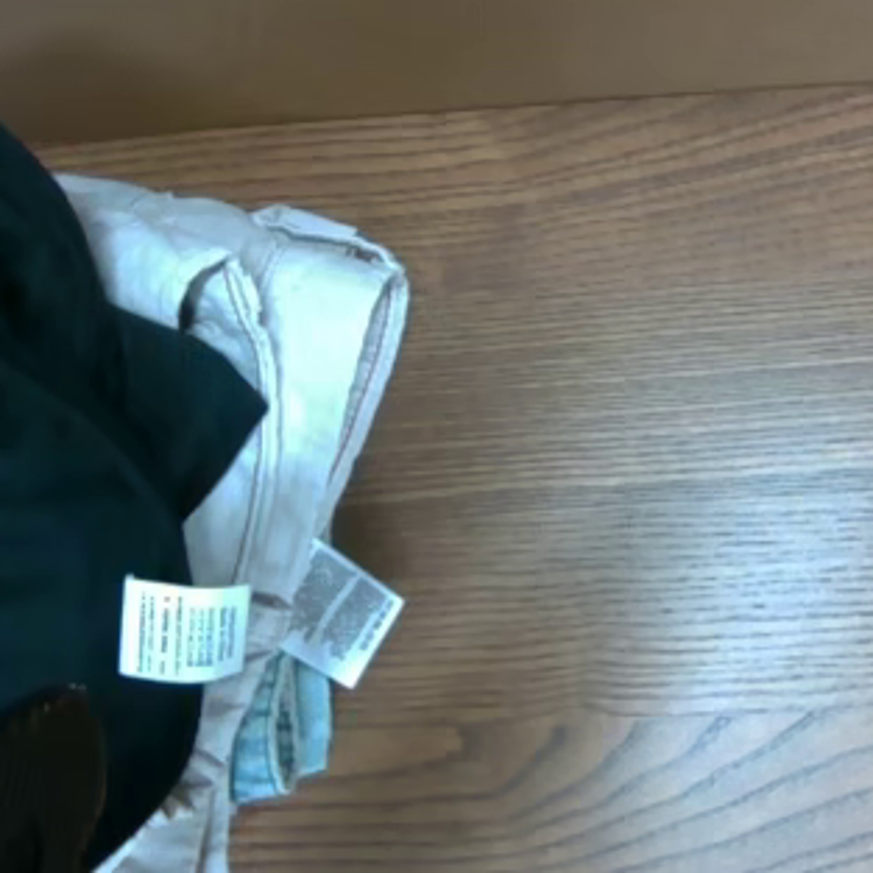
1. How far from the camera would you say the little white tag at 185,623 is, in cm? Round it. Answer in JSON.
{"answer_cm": 24}
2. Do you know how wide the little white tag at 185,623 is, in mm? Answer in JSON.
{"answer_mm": 30}
